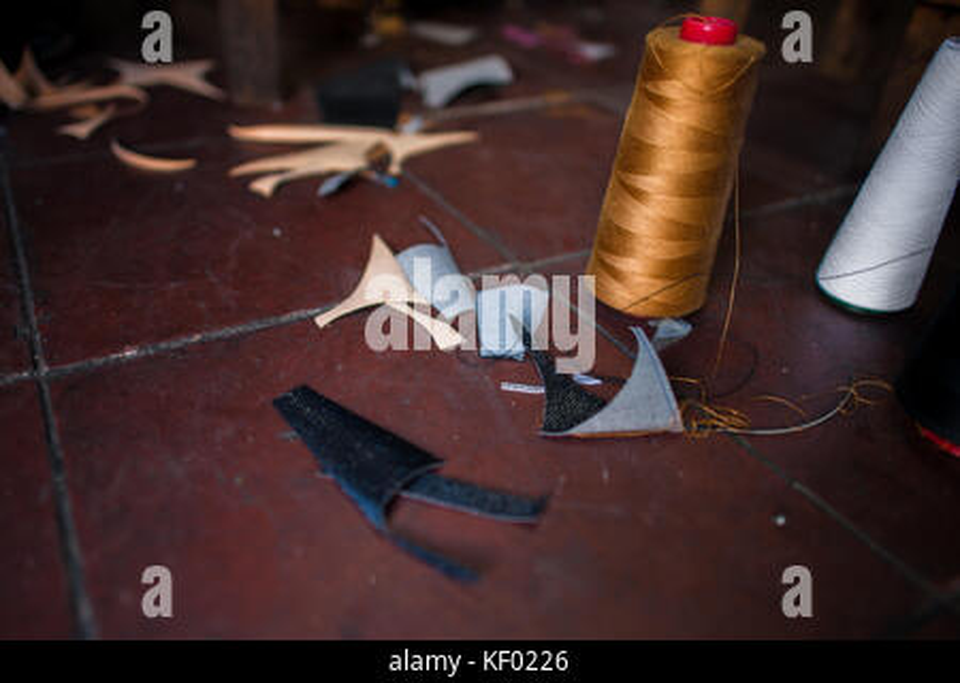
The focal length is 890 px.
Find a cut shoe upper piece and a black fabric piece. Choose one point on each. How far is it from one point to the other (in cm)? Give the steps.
Cut shoe upper piece: pixel (615, 413), depth ≈ 49.1 cm
Black fabric piece: pixel (391, 472), depth ≈ 45.8 cm
Offset across the image ≈ 12.4 cm
Depth offset = 49.1 - 45.8 = 3.3 cm
Total distance = √(offset across the image² + depth offset²) = √(12.4² + 3.3²) = 12.8 cm
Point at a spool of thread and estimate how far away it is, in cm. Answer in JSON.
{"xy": [675, 169], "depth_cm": 52.7}
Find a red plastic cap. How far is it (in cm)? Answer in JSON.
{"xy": [709, 30], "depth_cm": 49.3}
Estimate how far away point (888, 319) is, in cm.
61.3
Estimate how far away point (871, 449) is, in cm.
50.4
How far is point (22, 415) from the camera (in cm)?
48.8
